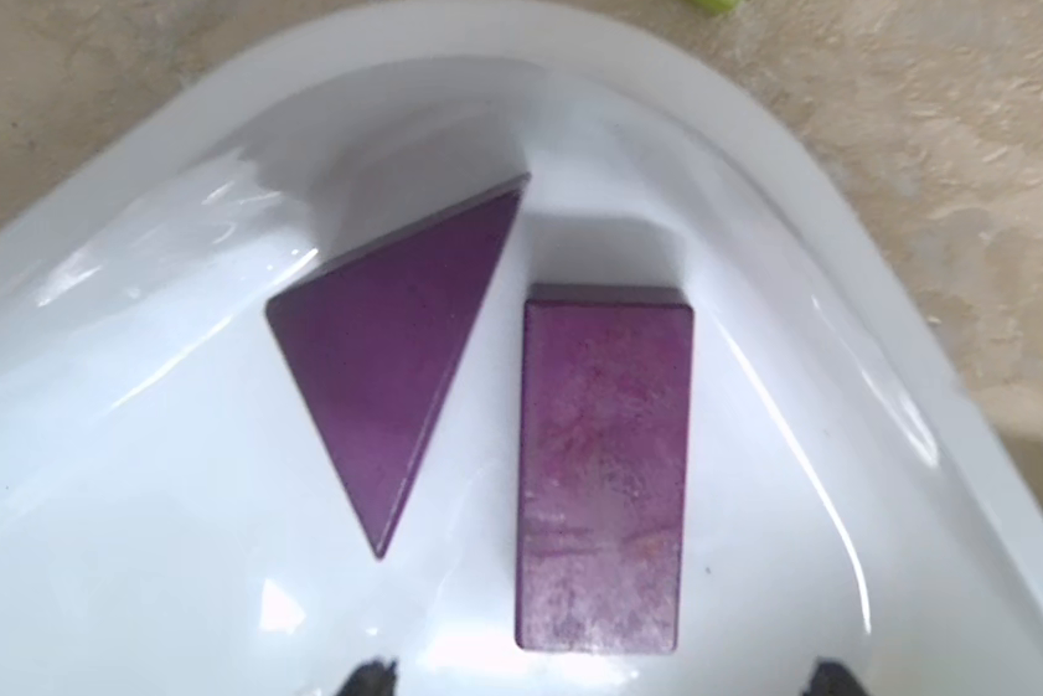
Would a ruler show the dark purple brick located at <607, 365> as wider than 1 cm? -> yep
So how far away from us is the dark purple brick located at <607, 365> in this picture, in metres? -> ~0.137 m
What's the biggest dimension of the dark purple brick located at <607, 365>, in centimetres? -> ~6.0 cm
